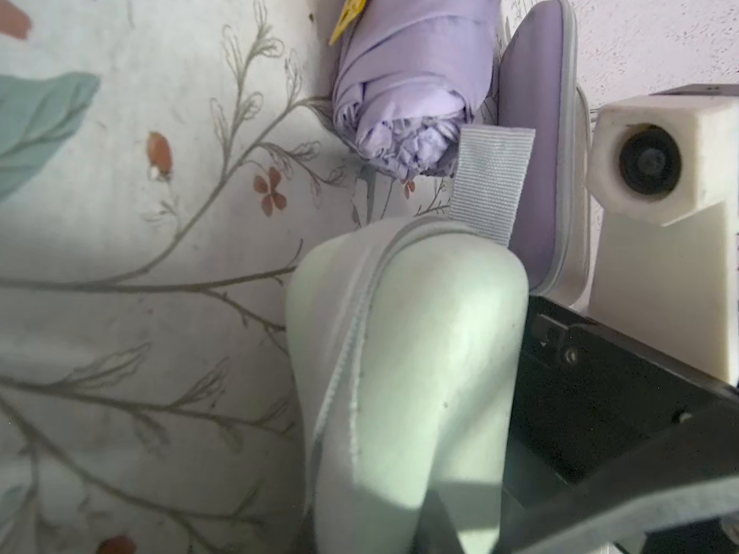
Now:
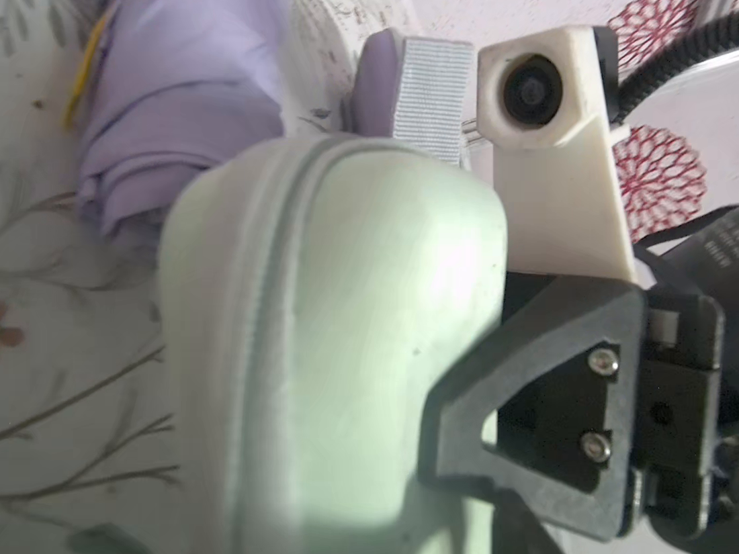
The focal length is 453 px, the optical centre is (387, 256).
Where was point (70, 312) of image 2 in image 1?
[312, 194]
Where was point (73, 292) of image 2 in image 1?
[316, 178]
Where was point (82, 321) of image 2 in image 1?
[318, 204]
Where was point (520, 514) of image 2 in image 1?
on the gripper
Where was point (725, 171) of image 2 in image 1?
out of view
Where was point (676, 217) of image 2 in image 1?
out of view
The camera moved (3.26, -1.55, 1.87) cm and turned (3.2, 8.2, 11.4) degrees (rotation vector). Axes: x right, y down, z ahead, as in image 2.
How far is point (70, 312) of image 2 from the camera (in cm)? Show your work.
Same point in image 1: (312, 194)
Lens distortion: small
Without the rotation = (312, 194) rotated by (-3.2, -8.2, -11.4) degrees = (236, 241)
Disparity in x = 236 - 70 = 166 px
Pixels from centre = 236 - 387 = -151 px
Depth = (focal length * move right - pixels from centre * move ahead) / disparity = (453 * 3.26 - (-151) * 1.87) / 166 = (1476.78 - (-282.37)) / 166 = 1759.15 / 166 = 10.6 cm
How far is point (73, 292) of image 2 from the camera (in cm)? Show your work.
Same point in image 1: (316, 178)
Lens distortion: small
Without the rotation = (316, 178) rotated by (-3.2, -8.2, -11.4) degrees = (237, 224)
Disparity in x = 237 - 73 = 164 px
Pixels from centre = 237 - 387 = -150 px
Depth = (focal length * move right - pixels from centre * move ahead) / disparity = (453 * 3.26 - (-150) * 1.87) / 164 = (1476.78 - (-280.5)) / 164 = 1757.28 / 164 = 10.7 cm
